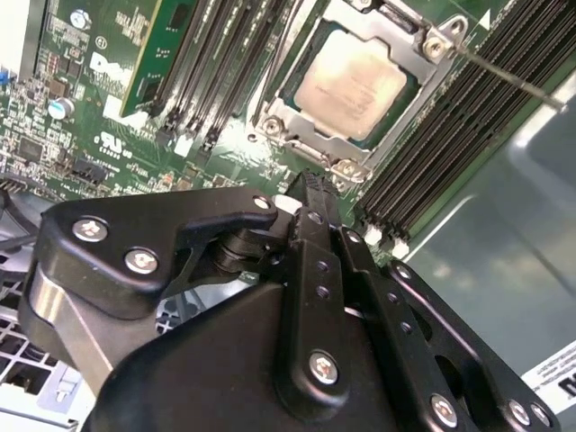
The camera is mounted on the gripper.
Can you measure the thin lever at pixel (504, 71) to the cpu at pixel (355, 80) (cm)? Number only.
7.3

What's the distance from my viewpoint to the surface at (527, 53) (cm)? Number only.
16.5

How far is the cover at pixel (290, 120) to the surface at (527, 53) (cm)? Number only.
11.6

What depth does the camera see the cover at pixel (290, 120) at (cm)? Number only.
17.8

is the camera less than 8 centimeters away from the cpu at pixel (355, 80)
No

Depth of the thin lever at pixel (504, 71) from the viewer (cm)? Number only.
17.0

How far away does the surface at (45, 41) sit from the point where this was shot (cm)? Number only.
16.4

Which object, the surface at (22, 164) or the surface at (530, 199), has more distance to the camera?
surface at (22, 164)

